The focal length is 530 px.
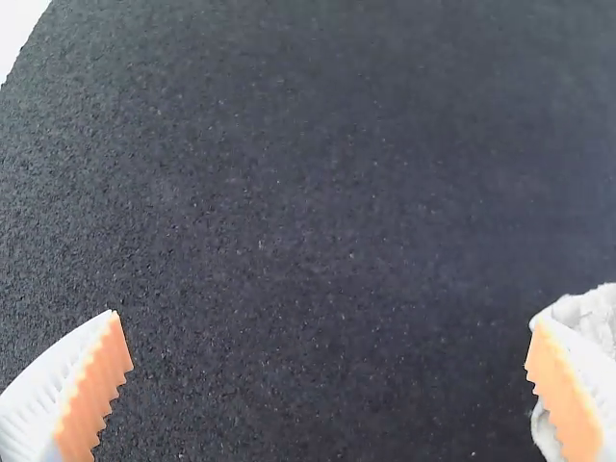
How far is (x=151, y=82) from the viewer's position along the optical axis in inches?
10.81

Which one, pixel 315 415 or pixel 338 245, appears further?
pixel 338 245

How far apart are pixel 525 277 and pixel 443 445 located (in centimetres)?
10.0

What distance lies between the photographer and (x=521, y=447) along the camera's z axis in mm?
206

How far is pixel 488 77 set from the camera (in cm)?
34.3

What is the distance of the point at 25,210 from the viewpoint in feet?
0.708

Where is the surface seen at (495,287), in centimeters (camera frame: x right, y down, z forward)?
(8.0, 2.3, 24.8)

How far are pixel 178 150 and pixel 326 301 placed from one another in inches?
4.16

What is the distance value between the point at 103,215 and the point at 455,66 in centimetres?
24.8

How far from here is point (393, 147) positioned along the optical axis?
28.3cm

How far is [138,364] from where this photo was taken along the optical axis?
0.194 meters

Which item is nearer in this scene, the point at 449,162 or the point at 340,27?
the point at 449,162

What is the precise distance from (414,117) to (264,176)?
0.331 feet

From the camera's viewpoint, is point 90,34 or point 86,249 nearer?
point 86,249

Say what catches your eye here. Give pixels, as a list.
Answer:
- towel (599, 312)

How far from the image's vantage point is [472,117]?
31.3cm

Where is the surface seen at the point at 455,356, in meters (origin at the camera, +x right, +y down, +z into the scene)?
(0.055, 0.051, 0.225)

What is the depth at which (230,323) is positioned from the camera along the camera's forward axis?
0.212 meters
